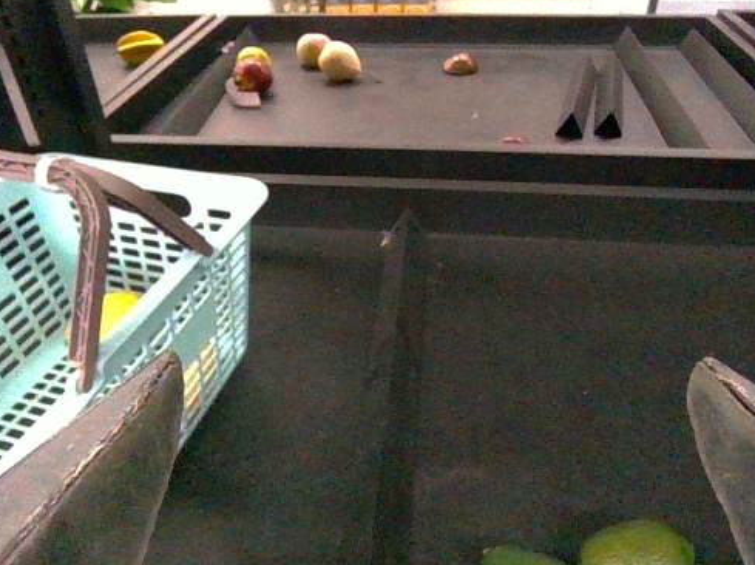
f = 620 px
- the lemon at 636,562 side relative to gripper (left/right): Right.
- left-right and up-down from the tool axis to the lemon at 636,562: 16 centimeters to the right, then 32 centimeters down.
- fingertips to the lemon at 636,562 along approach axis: 17 centimeters.
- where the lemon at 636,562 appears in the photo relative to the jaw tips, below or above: Below.
